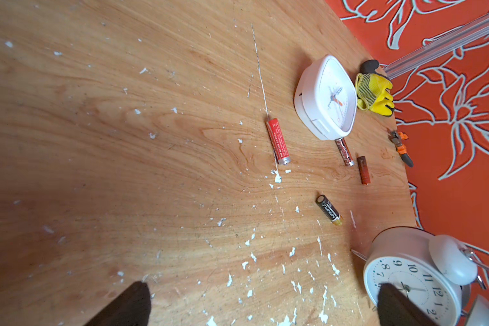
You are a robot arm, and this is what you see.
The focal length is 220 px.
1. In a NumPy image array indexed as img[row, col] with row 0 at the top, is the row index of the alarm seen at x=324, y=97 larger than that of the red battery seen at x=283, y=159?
no
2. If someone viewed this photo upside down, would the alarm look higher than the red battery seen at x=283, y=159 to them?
no
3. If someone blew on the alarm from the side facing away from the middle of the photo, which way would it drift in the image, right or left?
left
